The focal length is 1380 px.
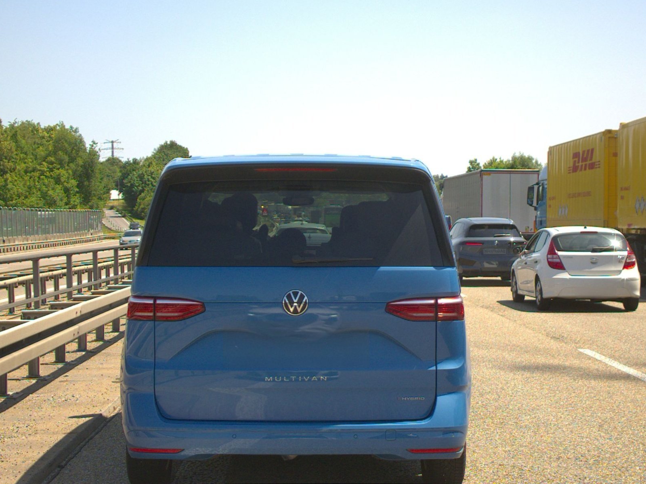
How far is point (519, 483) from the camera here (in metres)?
8.22

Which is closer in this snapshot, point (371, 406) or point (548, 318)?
point (371, 406)

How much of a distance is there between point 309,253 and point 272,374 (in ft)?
2.68

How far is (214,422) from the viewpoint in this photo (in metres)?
7.08

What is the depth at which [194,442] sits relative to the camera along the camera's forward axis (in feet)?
22.9

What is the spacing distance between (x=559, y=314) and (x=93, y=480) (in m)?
16.2

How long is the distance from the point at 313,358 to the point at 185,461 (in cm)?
83

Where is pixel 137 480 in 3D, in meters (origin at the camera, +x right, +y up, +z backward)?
(-0.95, -1.21, -7.07)

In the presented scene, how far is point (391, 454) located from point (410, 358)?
50cm

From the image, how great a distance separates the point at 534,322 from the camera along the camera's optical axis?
70.0 feet

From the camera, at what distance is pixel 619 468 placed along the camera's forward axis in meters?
8.70

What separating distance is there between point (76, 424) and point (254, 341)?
3235 mm

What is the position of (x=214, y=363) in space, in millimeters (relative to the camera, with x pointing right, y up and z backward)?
(-555, -616, -7064)

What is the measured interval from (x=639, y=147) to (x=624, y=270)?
35.3 feet

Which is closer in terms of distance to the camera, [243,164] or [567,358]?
[243,164]

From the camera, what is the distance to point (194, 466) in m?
7.10

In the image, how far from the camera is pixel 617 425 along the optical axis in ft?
34.2

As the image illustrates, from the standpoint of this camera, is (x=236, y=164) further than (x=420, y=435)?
Yes

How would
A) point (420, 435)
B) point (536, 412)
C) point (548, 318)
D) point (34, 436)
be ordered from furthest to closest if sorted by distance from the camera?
1. point (548, 318)
2. point (536, 412)
3. point (34, 436)
4. point (420, 435)

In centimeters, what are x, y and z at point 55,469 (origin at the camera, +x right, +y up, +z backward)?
(-156, -132, -808)

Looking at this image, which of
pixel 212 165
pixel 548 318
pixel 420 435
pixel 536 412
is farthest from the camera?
pixel 548 318

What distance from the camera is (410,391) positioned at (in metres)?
7.05

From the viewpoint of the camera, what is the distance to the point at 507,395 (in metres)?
12.2
